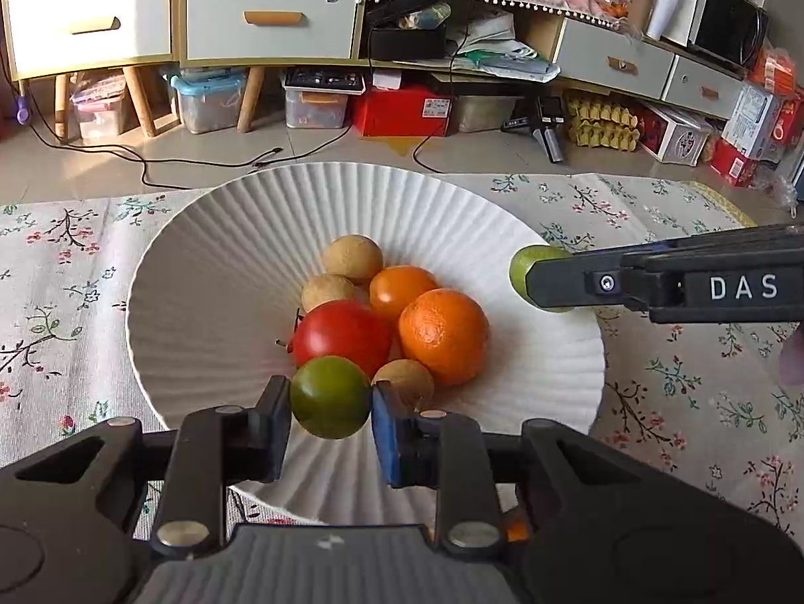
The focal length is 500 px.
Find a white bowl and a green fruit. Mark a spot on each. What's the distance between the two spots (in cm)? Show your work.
White bowl: pixel (238, 247), depth ≈ 24.4 cm
Green fruit: pixel (330, 396), depth ≈ 14.0 cm
Difference across the image ≈ 6.7 cm
Depth difference = 24.4 − 14.0 = 10.4 cm
Straight-line distance = √(difference across the image² + depth difference²) = √(6.7² + 10.4²) = 12.4 cm
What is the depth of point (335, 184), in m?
0.278
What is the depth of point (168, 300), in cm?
20.2
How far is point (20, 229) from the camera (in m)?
0.279
